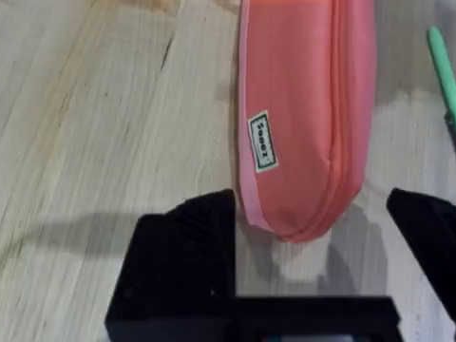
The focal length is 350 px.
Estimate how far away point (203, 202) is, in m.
0.140
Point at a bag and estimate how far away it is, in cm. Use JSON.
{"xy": [307, 57], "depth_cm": 20.1}
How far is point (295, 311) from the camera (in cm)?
9.1
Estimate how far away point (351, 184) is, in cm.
18.4
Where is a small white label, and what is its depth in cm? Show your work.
Location: (262, 146)
Edge pixels: (256, 115), (267, 169)
Apparent size = √((267 − 256)² + (169 − 115)²) = 55 px
True size ≈ 3.7 cm
Distance from the camera = focal length × true size ÷ apparent size = 350 × 3.7 ÷ 55 = 23.5 cm
